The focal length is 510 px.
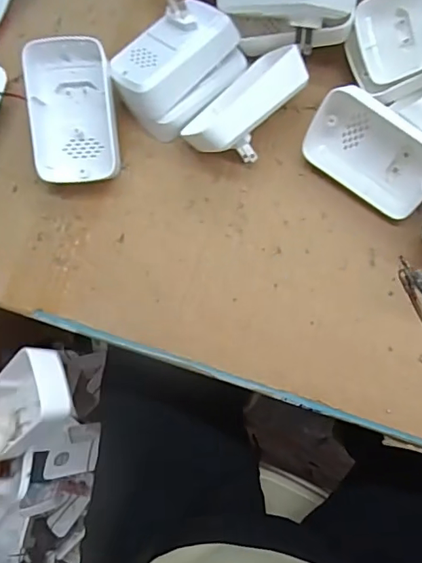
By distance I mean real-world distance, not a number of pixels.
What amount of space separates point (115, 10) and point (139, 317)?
264 millimetres

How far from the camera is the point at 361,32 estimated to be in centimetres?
39.2

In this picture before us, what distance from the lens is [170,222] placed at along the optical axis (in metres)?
0.401

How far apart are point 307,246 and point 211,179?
91mm

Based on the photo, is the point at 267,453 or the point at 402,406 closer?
the point at 402,406

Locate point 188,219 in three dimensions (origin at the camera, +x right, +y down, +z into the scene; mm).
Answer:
(-17, -46, 401)

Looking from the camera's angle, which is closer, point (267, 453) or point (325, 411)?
point (325, 411)

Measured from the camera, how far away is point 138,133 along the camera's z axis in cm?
42.1

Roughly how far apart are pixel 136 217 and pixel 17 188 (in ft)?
0.315

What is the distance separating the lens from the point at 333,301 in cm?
37.5

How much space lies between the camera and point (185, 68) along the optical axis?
386 millimetres

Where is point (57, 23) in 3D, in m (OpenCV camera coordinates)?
(-0.124, -0.209, 0.453)

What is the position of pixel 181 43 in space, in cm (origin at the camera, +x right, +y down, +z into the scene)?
(-2.0, -16.7, 38.4)

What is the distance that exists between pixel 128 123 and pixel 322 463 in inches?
31.87

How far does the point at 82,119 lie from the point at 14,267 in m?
0.123

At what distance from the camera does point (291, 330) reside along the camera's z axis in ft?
1.221

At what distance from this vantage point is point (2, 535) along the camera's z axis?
0.895 m

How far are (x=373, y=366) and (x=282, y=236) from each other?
4.67 inches

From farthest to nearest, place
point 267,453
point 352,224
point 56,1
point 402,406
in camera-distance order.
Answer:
1. point 267,453
2. point 56,1
3. point 352,224
4. point 402,406

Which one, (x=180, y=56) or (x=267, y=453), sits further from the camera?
(x=267, y=453)

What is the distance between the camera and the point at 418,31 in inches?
15.14

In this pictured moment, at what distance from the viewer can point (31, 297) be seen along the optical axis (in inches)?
15.39

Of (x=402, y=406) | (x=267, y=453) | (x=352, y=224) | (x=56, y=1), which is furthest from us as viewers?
(x=267, y=453)
